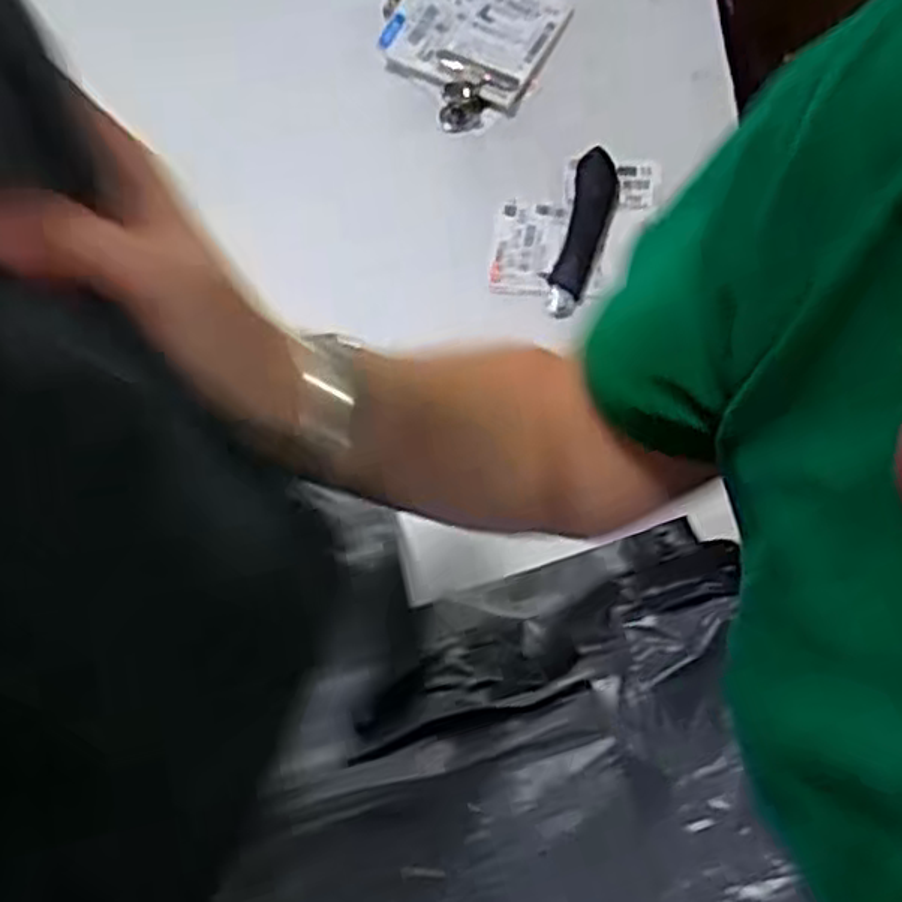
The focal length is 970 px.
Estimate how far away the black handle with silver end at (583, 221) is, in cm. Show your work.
Endpoints: (603, 148), (558, 318)
True size: about 14.4 cm
Size in pixels = sqrt((603 - 558)^2 + (318 - 148)^2) = 176 px
Distance = focal length * true size / size in pixels = 970 * 14.4 / 176 = 79.4 cm
